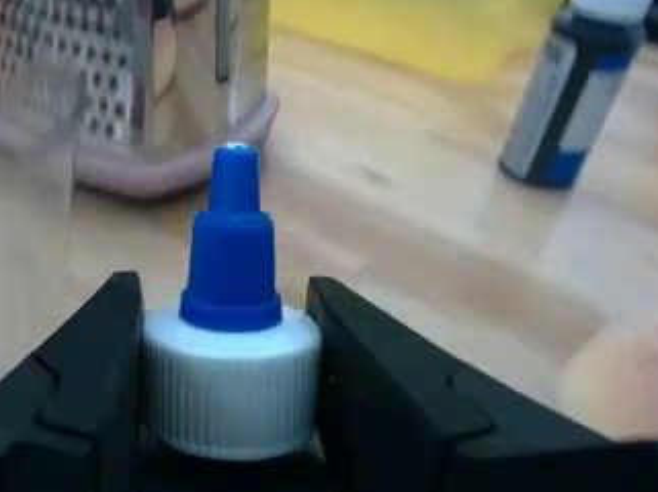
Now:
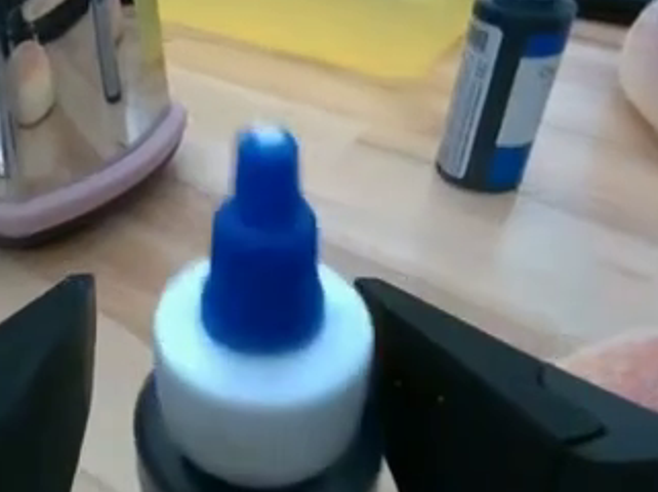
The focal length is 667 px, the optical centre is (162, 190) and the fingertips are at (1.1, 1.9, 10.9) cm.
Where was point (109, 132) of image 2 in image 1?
[215, 109]
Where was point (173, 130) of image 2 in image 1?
[270, 112]
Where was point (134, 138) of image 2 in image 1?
[235, 117]
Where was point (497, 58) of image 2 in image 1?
[569, 74]
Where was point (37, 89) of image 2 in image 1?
[164, 66]
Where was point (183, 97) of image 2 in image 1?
[273, 83]
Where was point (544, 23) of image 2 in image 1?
[614, 46]
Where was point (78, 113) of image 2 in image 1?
[192, 90]
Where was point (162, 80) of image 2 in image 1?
[264, 67]
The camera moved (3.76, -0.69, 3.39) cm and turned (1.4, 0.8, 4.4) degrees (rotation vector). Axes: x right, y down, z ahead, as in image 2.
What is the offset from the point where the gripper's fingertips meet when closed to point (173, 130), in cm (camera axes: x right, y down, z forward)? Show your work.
Match in image 1: (270, 112)
Lens distortion: small
Without the rotation = (270, 112) rotated by (-1.4, -0.8, -4.4) degrees = (255, 121)
Parallax in x = 255 - 173 = 82 px
Pixels from centre = 255 - 162 = 93 px
Depth = (focal length * move right - pixels from centre * move ahead) / parallax = (667 * 3.76 - 93 * 3.39) / 82 = (2507.92 - 315.27) / 82 = 2192.65 / 82 = 26.7 cm
Right of the camera = (x - centre x) * depth / focal length = (173 - 162) * 26.7 / 667 = 0.4 cm
Down from the camera = (y - centre y) * depth / focal length = (130 - 190) * 26.7 / 667 = -2.4 cm
Offset = (right, down, depth) - fingertips = (0.4, -2.4, 26.7) - (1.1, 1.9, 10.9) = (-0.7, -4.3, 15.8) cm
Between the fingers? no
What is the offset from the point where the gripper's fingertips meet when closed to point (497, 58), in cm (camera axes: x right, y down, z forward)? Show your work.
Match in image 1: (569, 74)
Lens distortion: small
Without the rotation = (569, 74) rotated by (-1.4, -0.8, -4.4) degrees = (545, 62)
Parallax in x = 545 - 497 = 48 px
Pixels from centre = 545 - 162 = 383 px
Depth = (focal length * move right - pixels from centre * move ahead) / parallax = (667 * 3.76 - 383 * 3.39) / 48 = (2507.92 - 1298.37) / 48 = 1209.55 / 48 = 25.2 cm
Right of the camera = (x - centre x) * depth / focal length = (497 - 162) * 25.2 / 667 = 12.7 cm
Down from the camera = (y - centre y) * depth / focal length = (58 - 190) * 25.2 / 667 = -5.0 cm
Offset = (right, down, depth) - fingertips = (12.7, -5.0, 25.2) - (1.1, 1.9, 10.9) = (11.6, -6.9, 14.3) cm
Between the fingers? no
